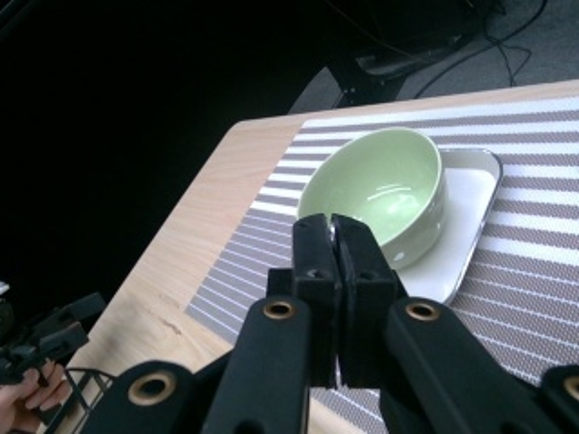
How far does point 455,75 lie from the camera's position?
1423 millimetres

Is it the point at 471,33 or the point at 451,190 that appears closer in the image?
the point at 451,190

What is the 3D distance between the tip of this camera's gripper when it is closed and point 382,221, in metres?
0.242

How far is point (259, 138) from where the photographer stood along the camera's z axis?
60.1cm

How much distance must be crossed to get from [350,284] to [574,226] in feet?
0.823

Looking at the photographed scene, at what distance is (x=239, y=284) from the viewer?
0.430 meters

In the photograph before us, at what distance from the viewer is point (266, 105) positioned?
1474 millimetres

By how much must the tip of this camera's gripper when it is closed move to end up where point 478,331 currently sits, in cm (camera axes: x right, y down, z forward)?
(11.5, 6.8, 14.3)

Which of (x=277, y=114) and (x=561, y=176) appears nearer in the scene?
(x=561, y=176)

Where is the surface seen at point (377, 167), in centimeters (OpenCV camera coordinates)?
(7.7, -4.4, 34.6)

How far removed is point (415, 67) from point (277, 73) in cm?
56.1

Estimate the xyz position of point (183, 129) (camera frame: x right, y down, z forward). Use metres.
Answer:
(-0.340, -0.282, 1.257)

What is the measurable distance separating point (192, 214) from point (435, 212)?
405mm

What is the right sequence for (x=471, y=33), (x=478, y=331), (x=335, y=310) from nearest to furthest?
1. (x=335, y=310)
2. (x=478, y=331)
3. (x=471, y=33)

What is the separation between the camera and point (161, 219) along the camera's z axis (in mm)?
1265

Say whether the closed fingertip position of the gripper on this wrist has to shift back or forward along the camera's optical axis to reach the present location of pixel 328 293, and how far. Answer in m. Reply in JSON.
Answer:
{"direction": "back", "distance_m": 0.035}

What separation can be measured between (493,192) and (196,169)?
3.714 feet

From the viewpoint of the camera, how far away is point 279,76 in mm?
1490

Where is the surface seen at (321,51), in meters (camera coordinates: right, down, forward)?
(0.124, -0.653, 1.547)

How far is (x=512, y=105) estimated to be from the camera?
347 millimetres

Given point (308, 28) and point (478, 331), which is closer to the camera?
point (478, 331)

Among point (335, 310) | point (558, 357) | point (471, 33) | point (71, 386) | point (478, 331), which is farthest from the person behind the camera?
point (471, 33)

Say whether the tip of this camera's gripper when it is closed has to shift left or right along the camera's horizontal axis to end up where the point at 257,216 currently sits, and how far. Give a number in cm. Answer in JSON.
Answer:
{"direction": "left", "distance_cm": 4.7}

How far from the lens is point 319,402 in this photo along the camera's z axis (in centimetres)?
29.5

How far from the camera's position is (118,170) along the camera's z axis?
114.5 centimetres

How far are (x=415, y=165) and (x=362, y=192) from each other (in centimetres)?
5.4

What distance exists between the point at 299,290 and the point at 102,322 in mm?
578
